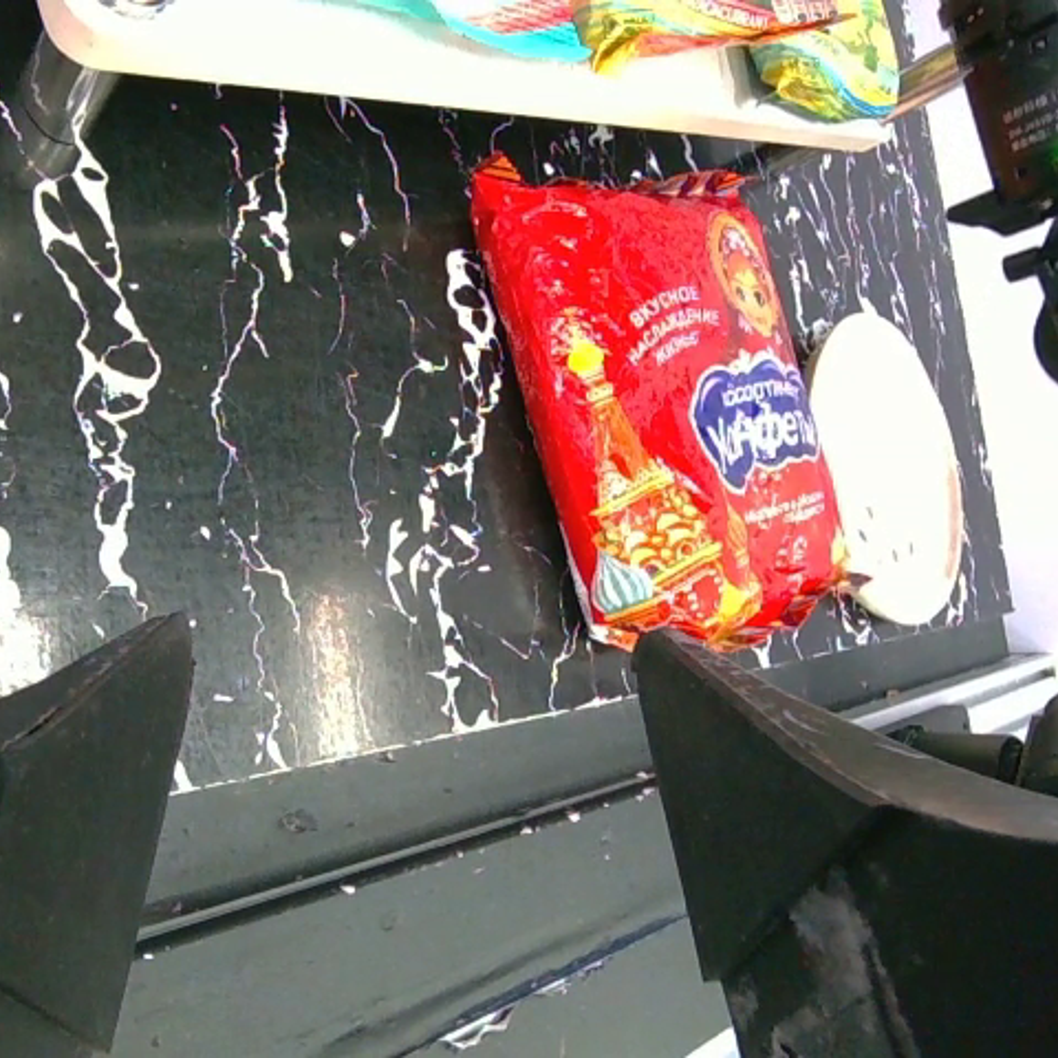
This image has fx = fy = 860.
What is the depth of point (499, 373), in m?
0.375
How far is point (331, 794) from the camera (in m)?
0.316
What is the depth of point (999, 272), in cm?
73.6
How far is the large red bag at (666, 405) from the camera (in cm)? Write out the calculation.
True size ≈ 20.9 cm
Endpoints: (605, 188), (734, 641)
Size in pixels = √((734 − 605)² + (641 − 188)²) = 471 px
Distance from the camera = focal length × true size ÷ size in pixels = 860 × 20.9 ÷ 471 = 38.2 cm
